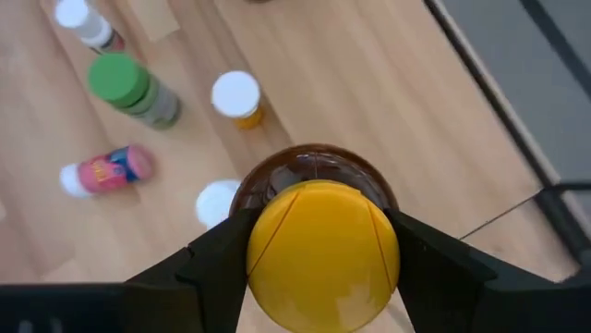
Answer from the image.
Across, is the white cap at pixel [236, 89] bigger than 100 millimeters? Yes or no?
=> no
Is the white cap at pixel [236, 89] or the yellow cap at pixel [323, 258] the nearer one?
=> the yellow cap
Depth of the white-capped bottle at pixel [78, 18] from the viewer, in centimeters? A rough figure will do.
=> 29 centimeters
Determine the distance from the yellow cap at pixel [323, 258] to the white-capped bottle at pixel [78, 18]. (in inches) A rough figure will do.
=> 14 inches
